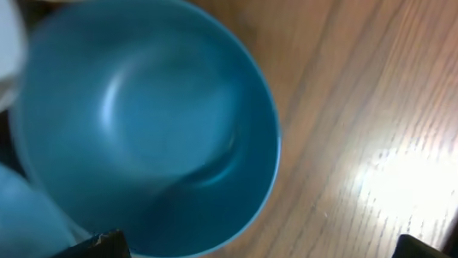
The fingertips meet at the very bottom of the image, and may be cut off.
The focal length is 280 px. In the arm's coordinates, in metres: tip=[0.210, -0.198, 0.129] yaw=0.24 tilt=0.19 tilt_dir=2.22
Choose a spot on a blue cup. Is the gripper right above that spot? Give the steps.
Blue cup: at (144, 120)
Going straight down, the gripper lands at: (268, 169)
Gap right in the image ≈ -0.106 m
Gap up in the image ≈ 0.025 m
Image right, in the arm's axes = (cos(yaw), sin(yaw)) = (cos(0.24), sin(0.24)) = (0.971, 0.238)
Image up, in the arm's axes = (-sin(yaw), cos(yaw)) = (-0.238, 0.971)
Move = gap right * image right + gap up * image up = -0.106 * (0.971, 0.238) + 0.025 * (-0.238, 0.971) = (-0.109, -0.001) m
New position = tip + move = (0.210, -0.198) + (-0.109, -0.001) = (0.101, -0.199) m
Length of the move = sqrt((-0.109)^2 + (-0.001)^2) = 0.109 m
Lined up (within 0.02 m)? 0.109 >= 0.02, so no
